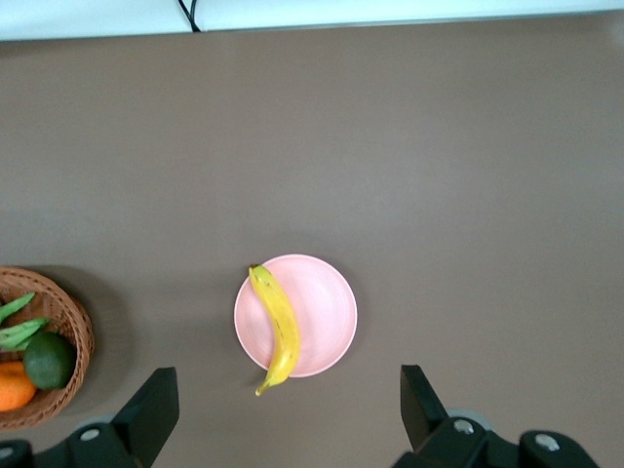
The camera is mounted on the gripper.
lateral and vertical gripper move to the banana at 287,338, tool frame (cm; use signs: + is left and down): [+2.8, +15.0]
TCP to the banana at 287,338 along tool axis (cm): 41.2
